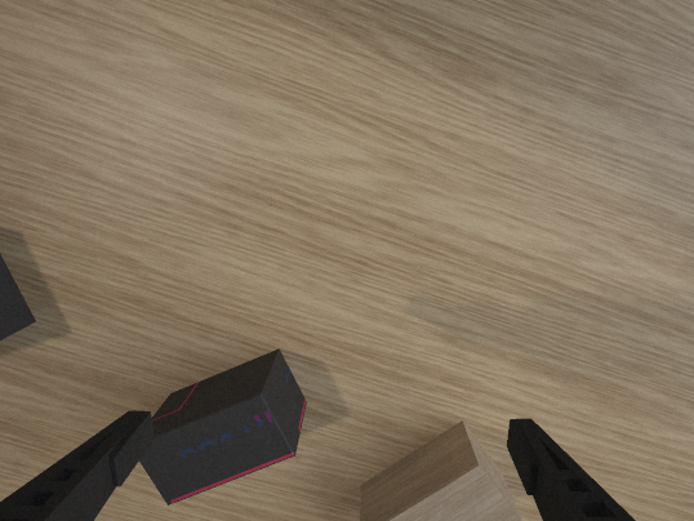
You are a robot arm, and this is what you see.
> Which is further off, the box @ 225,427 or the surface at 417,335?
The surface at 417,335
> Which is further off, the block @ 435,507 or the surface at 243,493?
The surface at 243,493
> Could you estimate how far the surface at 216,186 is from the camera?
About 297 mm
